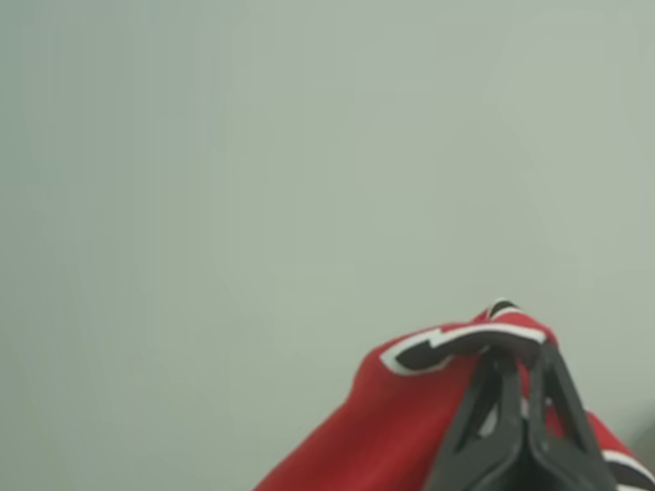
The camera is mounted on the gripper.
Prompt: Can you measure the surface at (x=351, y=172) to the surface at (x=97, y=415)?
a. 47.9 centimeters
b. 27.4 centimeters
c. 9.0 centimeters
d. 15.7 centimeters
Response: b. 27.4 centimeters

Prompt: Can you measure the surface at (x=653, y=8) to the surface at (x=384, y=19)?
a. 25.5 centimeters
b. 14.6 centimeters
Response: a. 25.5 centimeters

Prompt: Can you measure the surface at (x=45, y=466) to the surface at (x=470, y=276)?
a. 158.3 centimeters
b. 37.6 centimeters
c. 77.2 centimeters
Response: b. 37.6 centimeters

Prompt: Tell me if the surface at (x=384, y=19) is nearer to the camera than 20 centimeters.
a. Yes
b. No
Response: b. No

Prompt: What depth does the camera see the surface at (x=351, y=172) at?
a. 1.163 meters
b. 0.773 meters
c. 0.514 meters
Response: c. 0.514 meters

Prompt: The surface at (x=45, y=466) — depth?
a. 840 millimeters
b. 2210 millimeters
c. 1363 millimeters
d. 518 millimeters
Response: d. 518 millimeters

